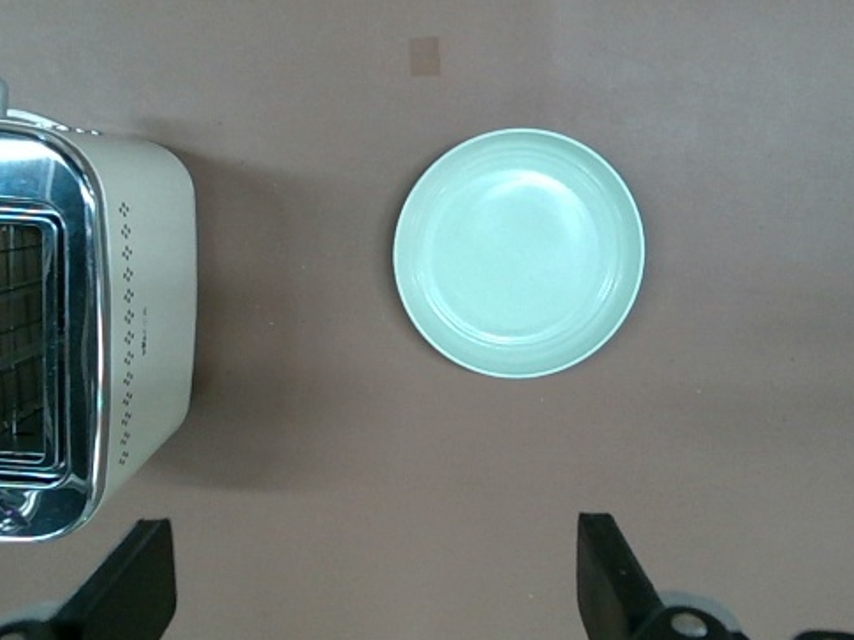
### Distance the end effector must still advance to come level with the mint-green plate at pixel (520, 235) in centimetres?
39.6 cm

### Determine the left-right offset of the steel toaster at pixel (62, 223) from the fingertips. Give it in centimetres.
18.9 cm left

### In the wrist view, how should the gripper be shifted to sit in line with the mint-green plate at pixel (520, 235) in centimetres?
8.8 cm right, then 5.9 cm up

